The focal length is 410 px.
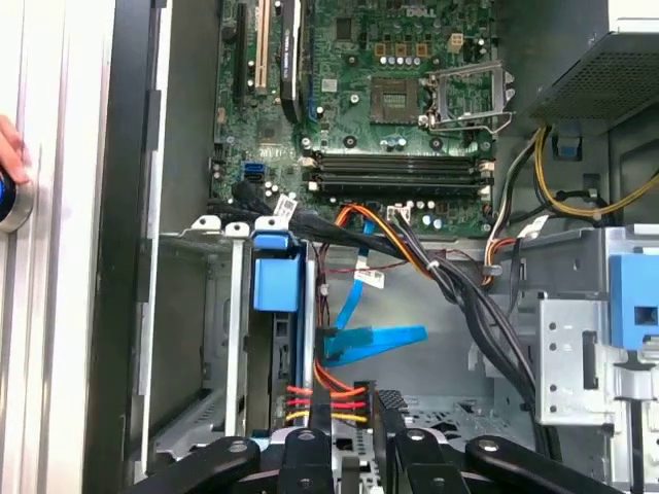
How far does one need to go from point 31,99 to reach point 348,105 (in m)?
0.304

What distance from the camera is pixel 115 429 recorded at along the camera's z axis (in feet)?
0.621

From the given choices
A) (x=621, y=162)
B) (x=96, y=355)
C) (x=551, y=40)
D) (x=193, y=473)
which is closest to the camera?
(x=193, y=473)

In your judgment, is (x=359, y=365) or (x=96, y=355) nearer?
(x=96, y=355)

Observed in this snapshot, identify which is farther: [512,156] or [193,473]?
[512,156]

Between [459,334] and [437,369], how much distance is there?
37 millimetres

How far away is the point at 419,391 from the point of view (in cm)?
35.9

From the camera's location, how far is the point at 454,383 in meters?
0.358

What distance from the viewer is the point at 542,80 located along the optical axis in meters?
0.287

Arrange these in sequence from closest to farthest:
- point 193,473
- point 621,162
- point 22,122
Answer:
point 193,473
point 621,162
point 22,122

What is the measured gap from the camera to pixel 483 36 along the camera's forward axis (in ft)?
1.182

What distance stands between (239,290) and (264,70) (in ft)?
0.729

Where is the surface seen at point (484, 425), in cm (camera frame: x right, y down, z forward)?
(12.0, 13.3, 30.9)

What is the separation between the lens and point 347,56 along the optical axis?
14.30 inches

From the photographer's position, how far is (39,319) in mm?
371

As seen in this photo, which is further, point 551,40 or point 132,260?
point 551,40

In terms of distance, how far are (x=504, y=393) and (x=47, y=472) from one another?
0.402 metres

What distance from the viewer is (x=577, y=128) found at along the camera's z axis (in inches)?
13.53

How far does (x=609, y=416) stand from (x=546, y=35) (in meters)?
0.247

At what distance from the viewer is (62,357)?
0.368 meters

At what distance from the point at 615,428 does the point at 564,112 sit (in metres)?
0.231

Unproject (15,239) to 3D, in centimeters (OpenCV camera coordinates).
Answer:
(-29.0, -1.2, 37.7)

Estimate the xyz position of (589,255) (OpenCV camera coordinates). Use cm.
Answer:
(14.1, 0.2, 21.7)
